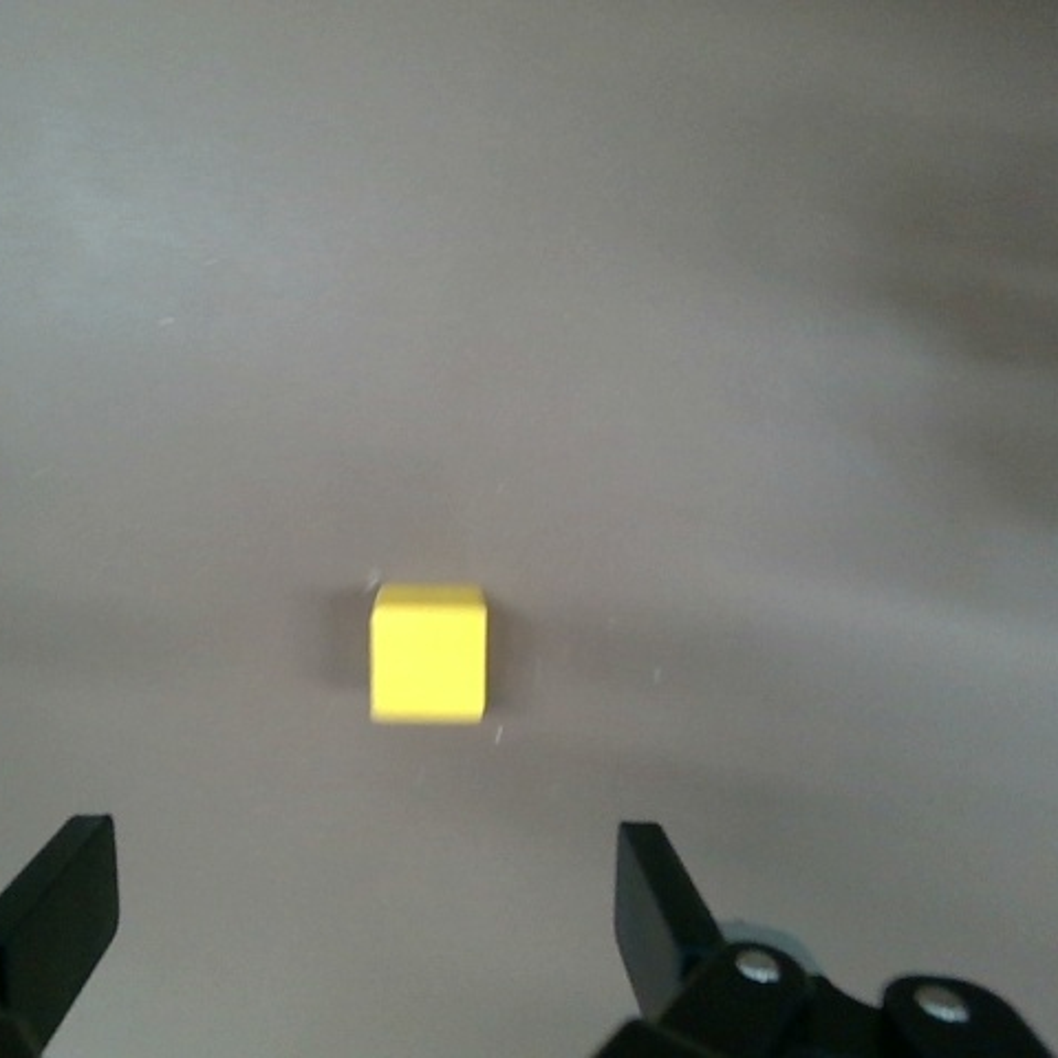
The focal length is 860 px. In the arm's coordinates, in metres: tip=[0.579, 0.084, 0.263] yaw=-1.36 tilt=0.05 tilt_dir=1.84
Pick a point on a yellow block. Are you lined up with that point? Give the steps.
Yellow block: pixel (428, 653)
Going straight down, the gripper lands at: (423, 613)
Gap right in the picture ≈ 0.002 m
Gap up in the picture ≈ -0.018 m
Picture right, in the arm's axes = (cos(yaw), sin(yaw)) = (cos(-1.36), sin(-1.36)) = (0.209, -0.978)
Picture up, in the arm's axes = (-sin(yaw), cos(yaw)) = (0.978, 0.209)
Move = gap right * picture right + gap up * picture up = 0.002 * (0.209, -0.978) + (-0.018) * (0.978, 0.209) = (-0.017, -0.006) m
New position = tip + move = (0.579, 0.084) + (-0.017, -0.006) = (0.562, 0.078) m
Length of the move = sqrt((-0.017)^2 + (-0.006)^2) = 0.018 m
Lined up (within 0.02 m)? 0.018 < 0.02, so yes
